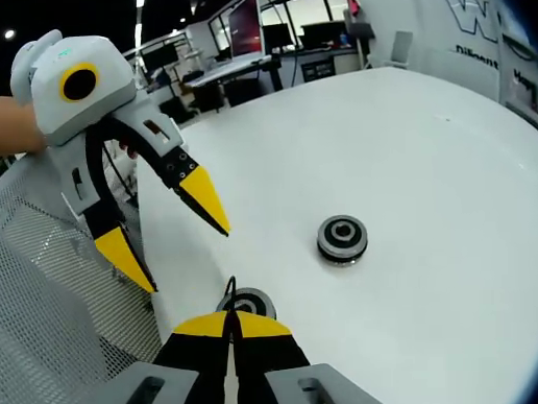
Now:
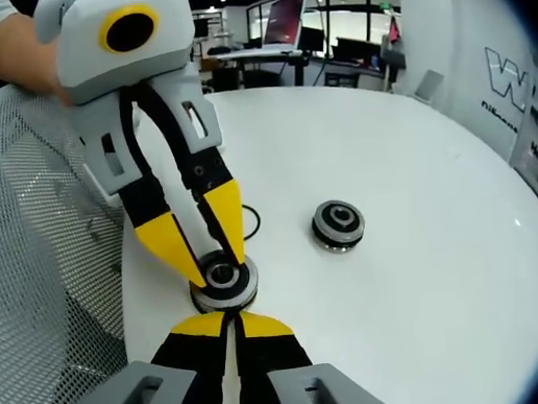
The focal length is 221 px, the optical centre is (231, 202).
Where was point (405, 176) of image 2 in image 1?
[400, 161]
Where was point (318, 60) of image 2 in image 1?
[290, 54]
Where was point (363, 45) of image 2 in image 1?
[328, 26]
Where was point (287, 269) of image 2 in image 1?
[301, 294]
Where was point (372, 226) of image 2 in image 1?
[376, 227]
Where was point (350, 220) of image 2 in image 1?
[352, 234]
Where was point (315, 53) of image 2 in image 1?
[285, 48]
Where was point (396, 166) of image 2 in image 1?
[390, 152]
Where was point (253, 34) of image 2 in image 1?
[222, 45]
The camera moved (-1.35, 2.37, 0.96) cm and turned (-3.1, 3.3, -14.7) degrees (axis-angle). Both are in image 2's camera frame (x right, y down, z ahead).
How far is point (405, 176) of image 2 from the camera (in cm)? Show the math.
Match in image 1: (400, 161)
Lens distortion: too large to triangulate
Depth ~ 22.2 cm
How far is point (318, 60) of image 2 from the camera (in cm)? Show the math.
Match in image 1: (290, 54)
Lens distortion: too large to triangulate
Depth ~ 157.2 cm
